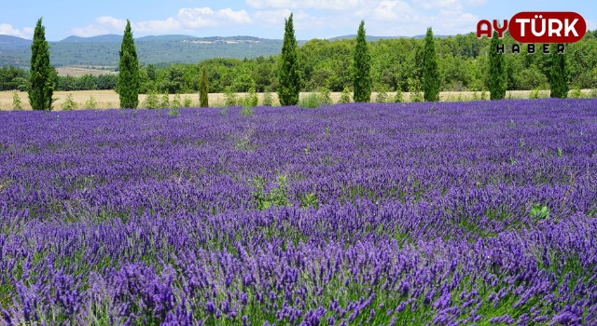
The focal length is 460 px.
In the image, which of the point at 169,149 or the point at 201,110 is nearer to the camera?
the point at 169,149

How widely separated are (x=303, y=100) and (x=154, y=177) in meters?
9.63

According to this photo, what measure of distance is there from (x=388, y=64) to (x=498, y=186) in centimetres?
5504

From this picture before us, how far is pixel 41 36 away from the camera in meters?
16.9

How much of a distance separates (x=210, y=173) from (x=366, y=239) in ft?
6.91

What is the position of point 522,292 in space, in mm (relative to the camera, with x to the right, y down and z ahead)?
(792, 459, 1640)

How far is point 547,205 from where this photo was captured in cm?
285

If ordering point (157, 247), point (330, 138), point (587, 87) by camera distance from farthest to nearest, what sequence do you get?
1. point (587, 87)
2. point (330, 138)
3. point (157, 247)

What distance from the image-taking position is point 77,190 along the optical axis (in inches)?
130

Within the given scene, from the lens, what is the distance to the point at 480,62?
62.1 metres

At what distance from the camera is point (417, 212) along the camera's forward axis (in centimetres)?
257

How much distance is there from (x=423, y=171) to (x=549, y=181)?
1.00 m

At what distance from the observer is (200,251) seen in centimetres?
175

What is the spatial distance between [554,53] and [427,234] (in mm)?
23368

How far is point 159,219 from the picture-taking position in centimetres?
230

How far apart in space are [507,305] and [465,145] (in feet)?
12.5

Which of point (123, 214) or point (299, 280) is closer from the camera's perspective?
point (299, 280)

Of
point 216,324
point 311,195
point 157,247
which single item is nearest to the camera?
point 216,324

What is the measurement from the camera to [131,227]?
2182 mm

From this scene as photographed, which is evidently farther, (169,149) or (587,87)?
(587,87)

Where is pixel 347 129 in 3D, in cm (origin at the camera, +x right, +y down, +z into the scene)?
(73, -51, 690)

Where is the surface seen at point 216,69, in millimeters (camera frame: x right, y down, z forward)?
(-11079, -12725, 63062)

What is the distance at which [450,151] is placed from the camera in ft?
15.8
